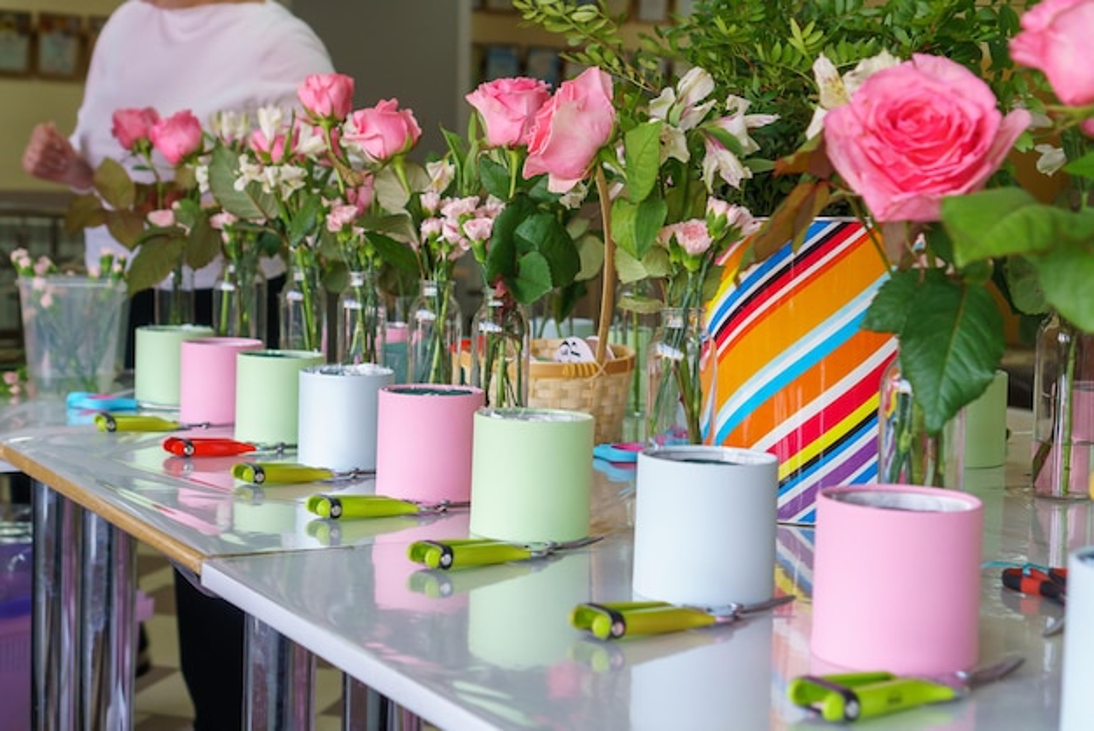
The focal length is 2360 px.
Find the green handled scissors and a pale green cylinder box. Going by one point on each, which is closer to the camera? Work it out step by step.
Green handled scissors: pixel (888, 689), depth: about 155.3 cm
Pale green cylinder box: pixel (532, 474), depth: about 193.4 cm
Comparison: 155.3 < 193.4
Closer: green handled scissors
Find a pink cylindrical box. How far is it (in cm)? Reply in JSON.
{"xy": [897, 579], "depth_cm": 160.8}
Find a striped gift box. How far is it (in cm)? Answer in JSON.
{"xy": [803, 359], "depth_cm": 205.6}
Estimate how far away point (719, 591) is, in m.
1.755
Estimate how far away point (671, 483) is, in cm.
174.9
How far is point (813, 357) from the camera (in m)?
2.050
